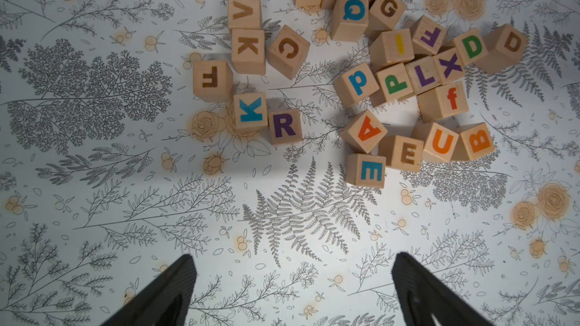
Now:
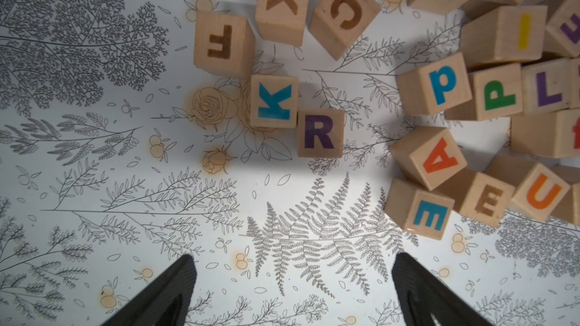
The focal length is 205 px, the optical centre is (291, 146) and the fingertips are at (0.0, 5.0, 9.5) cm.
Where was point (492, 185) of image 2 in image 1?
[408, 142]
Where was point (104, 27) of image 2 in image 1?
[125, 81]
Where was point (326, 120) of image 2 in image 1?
[287, 116]
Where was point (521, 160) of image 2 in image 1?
[428, 125]
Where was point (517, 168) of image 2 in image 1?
[424, 130]
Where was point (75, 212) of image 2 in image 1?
[102, 225]
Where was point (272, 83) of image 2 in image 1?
[247, 98]
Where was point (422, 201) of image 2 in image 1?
[363, 161]
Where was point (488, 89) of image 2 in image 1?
[387, 80]
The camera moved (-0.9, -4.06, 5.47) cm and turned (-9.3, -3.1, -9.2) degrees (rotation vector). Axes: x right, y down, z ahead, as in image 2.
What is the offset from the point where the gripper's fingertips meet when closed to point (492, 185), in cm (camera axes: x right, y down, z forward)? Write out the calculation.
In image 1: (408, 142)
Lens distortion: small
Corrected for the turn = (408, 142) rotated by (9.3, 3.1, 9.2) degrees = (426, 128)
Parallax in x = 426 - 492 = -66 px
Pixels from centre = 426 - 291 = 135 px
Depth = (focal length × move right - pixels from centre × move ahead) / parallax = (205 × (-0.9) - 135 × 5.47) / (-66) = (-184.5 - 738.45) / (-66) = -922.95 / (-66) = 14.0 cm
Right of the camera ≈ 13.8 cm
Down from the camera ≈ 2.5 cm
From the fingertips = (right, down, depth) - fingertips = (13.8, 2.5, 14.0) - (0.0, 5.0, 9.5) = (13.8, -2.5, 4.5) cm
Between the fingers? no
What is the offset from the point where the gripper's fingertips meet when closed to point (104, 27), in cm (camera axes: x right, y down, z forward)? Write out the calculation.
In image 1: (125, 81)
Lens distortion: small
Corrected for the turn = (125, 81) rotated by (9.3, 3.1, 9.2) degrees = (146, 19)
Parallax in x = 146 - 104 = 42 px
Pixels from centre = 146 - 291 = -145 px
Depth = (focal length × move right - pixels from centre × move ahead) / parallax = (205 × (-0.9) - (-145) × 5.47) / 42 = (-184.5 - (-793.15)) / 42 = 608.65 / 42 = 14.5 cm
Right of the camera ≈ -13.3 cm
Down from the camera ≈ -7.9 cm
From the fingertips = (right, down, depth) - fingertips = (-13.3, -7.9, 14.5) - (0.0, 5.0, 9.5) = (-13.3, -12.9, 5.0) cm
Between the fingers? no
